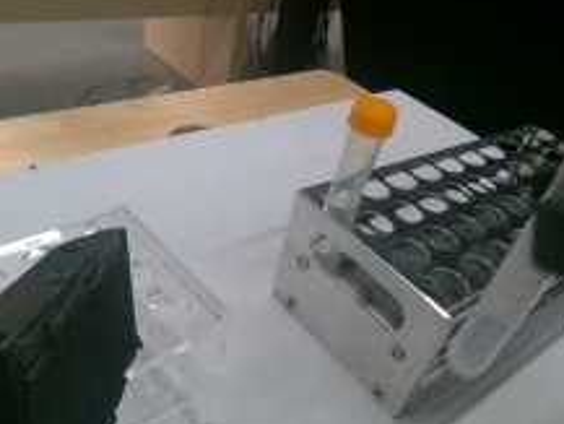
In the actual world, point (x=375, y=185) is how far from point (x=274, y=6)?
1657 mm.
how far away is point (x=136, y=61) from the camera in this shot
2250 mm.
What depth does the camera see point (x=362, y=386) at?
285 mm.
